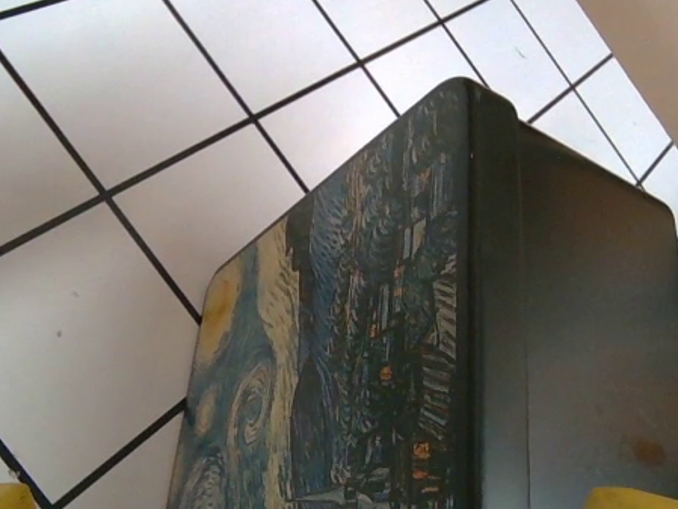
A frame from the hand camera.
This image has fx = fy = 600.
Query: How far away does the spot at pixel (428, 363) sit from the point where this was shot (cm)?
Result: Looks like 12.9 centimeters.
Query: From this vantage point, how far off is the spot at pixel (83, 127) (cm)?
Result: The camera is 28.5 centimeters from the spot at pixel (83, 127).
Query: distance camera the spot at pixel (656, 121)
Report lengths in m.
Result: It's roughly 0.585 meters from the lens.
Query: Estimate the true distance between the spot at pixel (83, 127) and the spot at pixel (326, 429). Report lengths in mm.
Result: ~207 millimeters
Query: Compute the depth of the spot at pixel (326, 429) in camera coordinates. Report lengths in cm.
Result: The depth is 15.5 centimeters.
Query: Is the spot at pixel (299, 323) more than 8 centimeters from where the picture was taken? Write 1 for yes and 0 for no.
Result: 1
